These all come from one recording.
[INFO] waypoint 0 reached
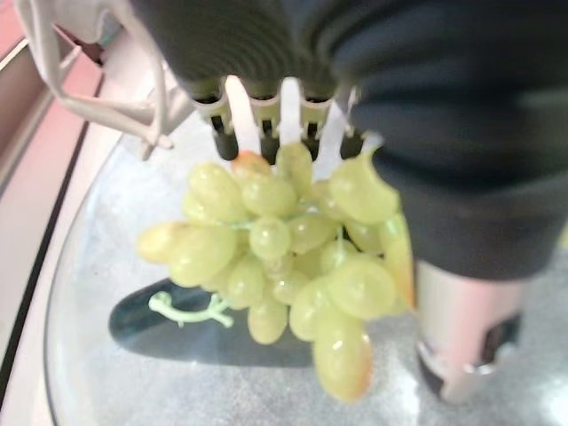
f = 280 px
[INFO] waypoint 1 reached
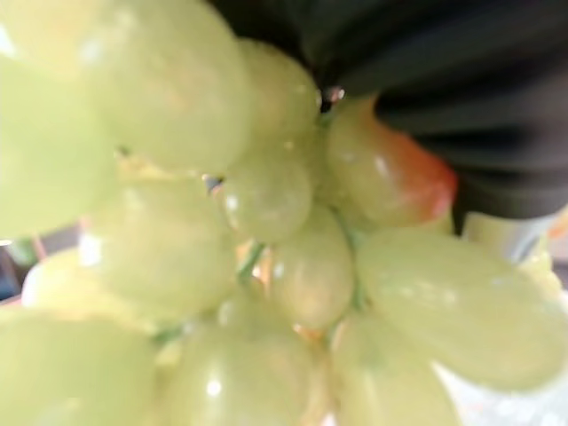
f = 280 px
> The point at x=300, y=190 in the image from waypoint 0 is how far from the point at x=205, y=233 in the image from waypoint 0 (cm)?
~5.1 centimetres
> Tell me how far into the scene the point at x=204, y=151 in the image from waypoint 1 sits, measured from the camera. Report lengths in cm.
~6.9 centimetres
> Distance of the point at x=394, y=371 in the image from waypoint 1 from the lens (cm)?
~8.0 centimetres
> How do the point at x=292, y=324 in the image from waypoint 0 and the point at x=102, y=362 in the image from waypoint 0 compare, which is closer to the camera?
The point at x=292, y=324 in the image from waypoint 0
